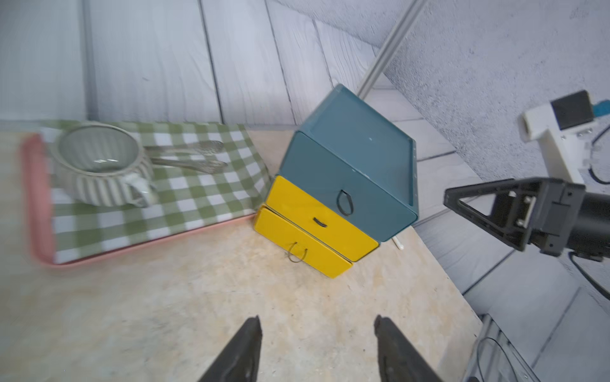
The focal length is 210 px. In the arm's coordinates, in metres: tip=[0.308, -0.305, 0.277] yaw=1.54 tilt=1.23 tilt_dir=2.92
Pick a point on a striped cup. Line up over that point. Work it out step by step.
Striped cup: pixel (115, 174)
Going straight down, the gripper lands at: (214, 372)
Offset right in the picture ~ -0.185 m
Offset up in the picture ~ 0.177 m
Picture right, in the arm's axes = (cos(yaw), sin(yaw)) = (cos(1.54), sin(1.54)) = (0.031, 1.000)
Picture up, in the arm's axes = (-sin(yaw), cos(yaw)) = (-1.000, 0.031)
Move = offset right * picture right + offset up * picture up = -0.185 * (0.031, 1.000) + 0.177 * (-1.000, 0.031) = (-0.183, -0.180) m
Target = tip + move = (0.308, -0.305) + (-0.183, -0.180) = (0.125, -0.485) m
Length of the move = sqrt((-0.183)**2 + (-0.180)**2) = 0.257 m
Lined up to begin with (within 0.02 m)? 0.257 >= 0.02, so no
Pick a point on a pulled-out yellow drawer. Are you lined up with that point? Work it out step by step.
Pulled-out yellow drawer: pixel (306, 248)
Going straight down, the gripper lands at: (214, 372)
Offset right in the picture ~ 0.104 m
Offset up in the picture ~ 0.169 m
Picture right, in the arm's axes = (cos(yaw), sin(yaw)) = (cos(1.54), sin(1.54)) = (0.031, 1.000)
Picture up, in the arm's axes = (-sin(yaw), cos(yaw)) = (-1.000, 0.031)
Move = offset right * picture right + offset up * picture up = 0.104 * (0.031, 1.000) + 0.169 * (-1.000, 0.031) = (-0.166, 0.109) m
Target = tip + move = (0.308, -0.305) + (-0.166, 0.109) = (0.142, -0.196) m
Length of the move = sqrt((-0.166)**2 + 0.109**2) = 0.199 m
Lined up (within 0.02 m)? 0.199 >= 0.02, so no
